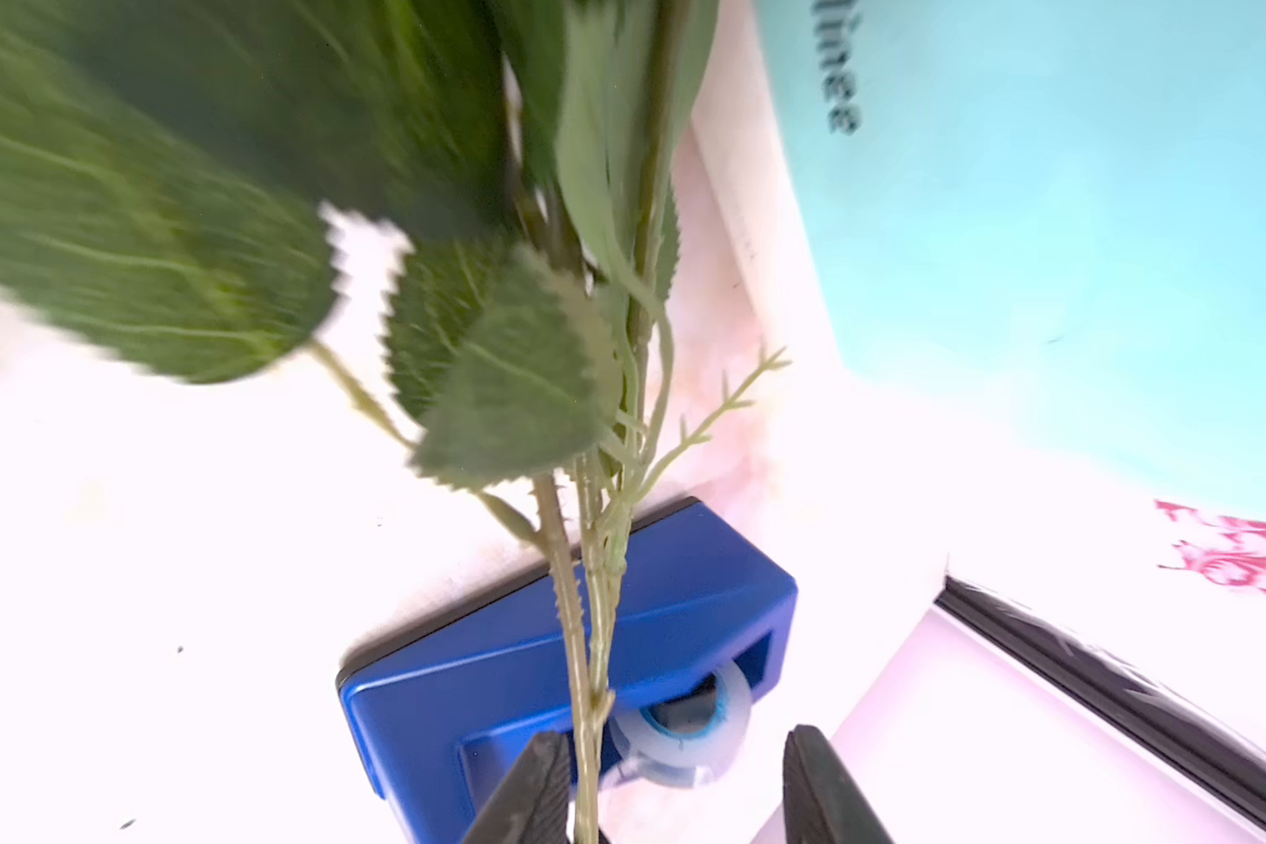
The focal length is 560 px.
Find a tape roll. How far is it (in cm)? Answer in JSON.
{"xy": [678, 741], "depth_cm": 19.6}
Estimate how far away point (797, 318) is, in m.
0.198
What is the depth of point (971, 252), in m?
0.133
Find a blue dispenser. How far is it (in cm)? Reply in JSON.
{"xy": [456, 689], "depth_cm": 17.9}
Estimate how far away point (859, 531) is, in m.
0.411
